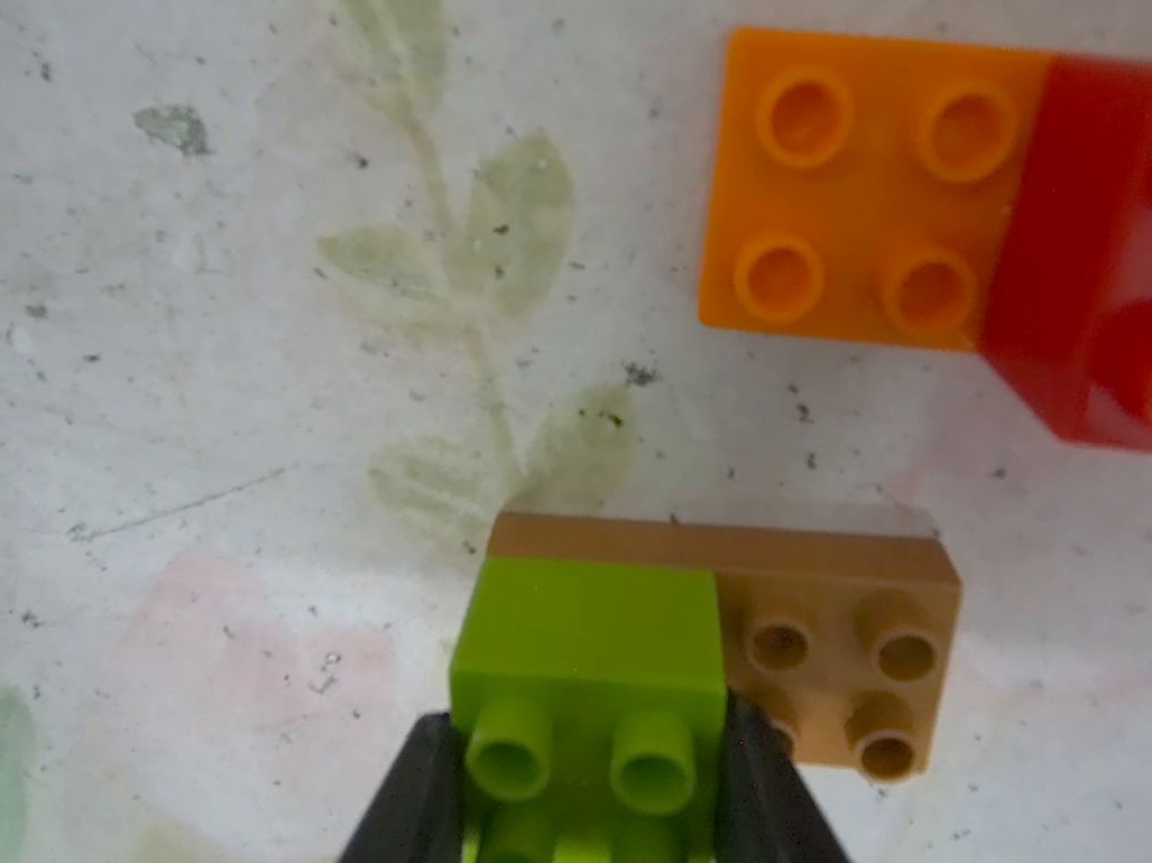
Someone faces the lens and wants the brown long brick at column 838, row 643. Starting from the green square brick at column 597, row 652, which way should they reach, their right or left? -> Left
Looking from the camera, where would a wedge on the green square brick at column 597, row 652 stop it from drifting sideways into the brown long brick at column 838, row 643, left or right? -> Right
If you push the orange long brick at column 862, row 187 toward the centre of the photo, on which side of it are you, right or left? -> Right
